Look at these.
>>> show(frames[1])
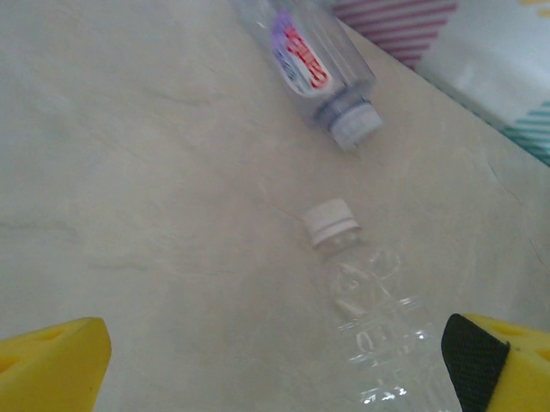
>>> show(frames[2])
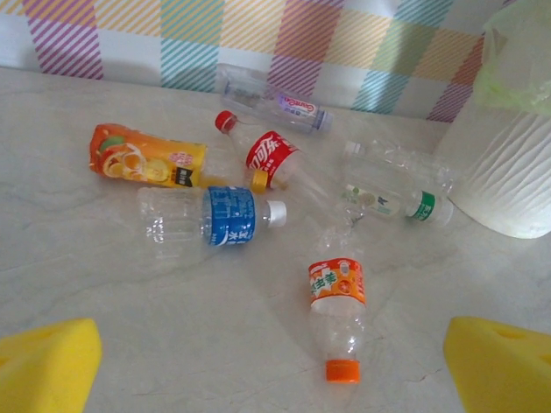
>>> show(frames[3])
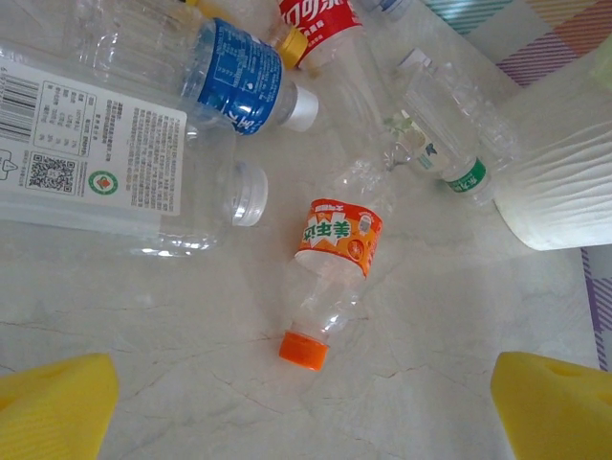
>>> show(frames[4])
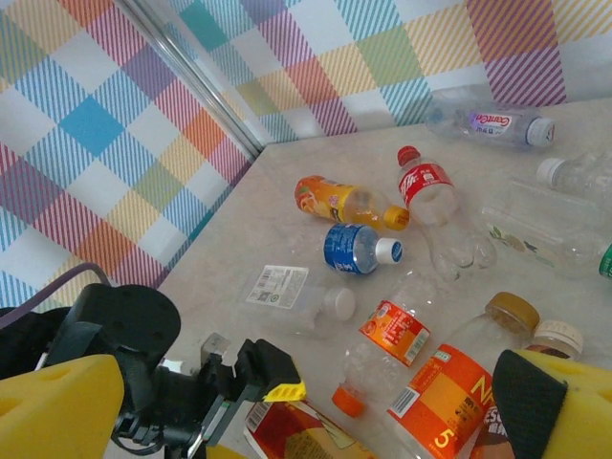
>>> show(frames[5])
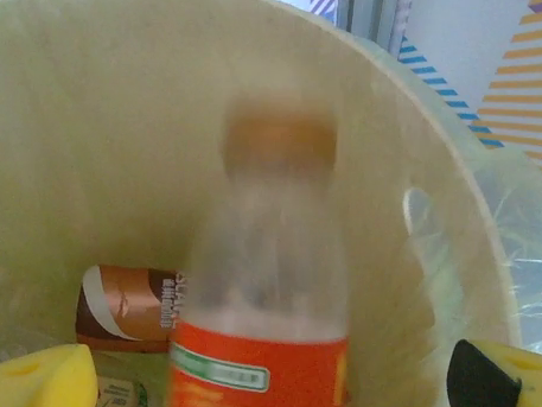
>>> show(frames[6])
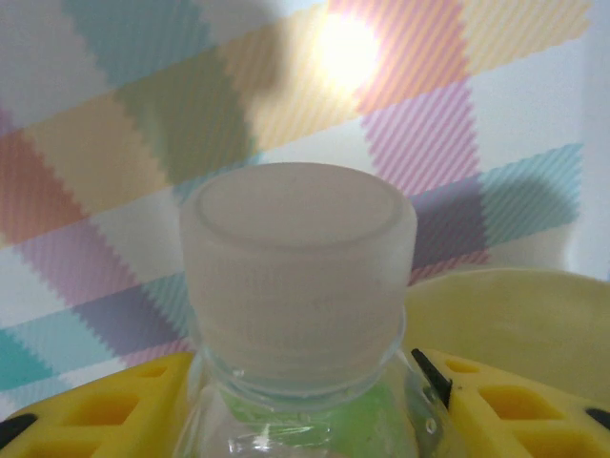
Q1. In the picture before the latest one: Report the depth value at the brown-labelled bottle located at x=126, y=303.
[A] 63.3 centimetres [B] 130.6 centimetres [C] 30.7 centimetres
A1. C

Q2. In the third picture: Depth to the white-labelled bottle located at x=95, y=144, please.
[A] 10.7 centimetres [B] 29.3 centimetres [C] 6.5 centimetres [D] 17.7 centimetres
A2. D

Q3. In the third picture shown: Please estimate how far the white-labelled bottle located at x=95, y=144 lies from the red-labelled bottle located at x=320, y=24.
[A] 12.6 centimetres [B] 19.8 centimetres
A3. B

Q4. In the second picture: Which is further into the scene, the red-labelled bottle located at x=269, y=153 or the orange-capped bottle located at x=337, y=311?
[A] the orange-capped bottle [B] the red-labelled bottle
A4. B

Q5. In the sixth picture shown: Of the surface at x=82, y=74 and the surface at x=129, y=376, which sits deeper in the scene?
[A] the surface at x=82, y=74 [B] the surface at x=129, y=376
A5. A

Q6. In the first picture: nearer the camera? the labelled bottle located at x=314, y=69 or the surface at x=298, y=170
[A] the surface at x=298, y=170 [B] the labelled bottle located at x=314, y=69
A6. B

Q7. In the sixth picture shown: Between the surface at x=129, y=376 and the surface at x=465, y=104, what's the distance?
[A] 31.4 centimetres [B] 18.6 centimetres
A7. A

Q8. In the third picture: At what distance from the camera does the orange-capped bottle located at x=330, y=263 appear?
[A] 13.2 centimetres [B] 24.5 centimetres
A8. B

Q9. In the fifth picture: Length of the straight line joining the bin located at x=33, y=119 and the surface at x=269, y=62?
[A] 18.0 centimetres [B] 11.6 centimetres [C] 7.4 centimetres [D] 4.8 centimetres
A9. B

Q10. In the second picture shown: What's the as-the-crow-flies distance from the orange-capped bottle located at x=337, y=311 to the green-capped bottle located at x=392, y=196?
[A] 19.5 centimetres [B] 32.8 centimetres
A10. A

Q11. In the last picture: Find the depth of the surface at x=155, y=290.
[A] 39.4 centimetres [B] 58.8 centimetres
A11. A

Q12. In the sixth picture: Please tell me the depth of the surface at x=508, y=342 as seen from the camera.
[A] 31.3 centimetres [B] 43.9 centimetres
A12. A

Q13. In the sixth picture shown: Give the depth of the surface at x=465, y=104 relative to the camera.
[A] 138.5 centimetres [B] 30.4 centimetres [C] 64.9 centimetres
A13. B

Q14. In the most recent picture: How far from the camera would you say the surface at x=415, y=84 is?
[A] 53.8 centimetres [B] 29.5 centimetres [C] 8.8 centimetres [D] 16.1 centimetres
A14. B

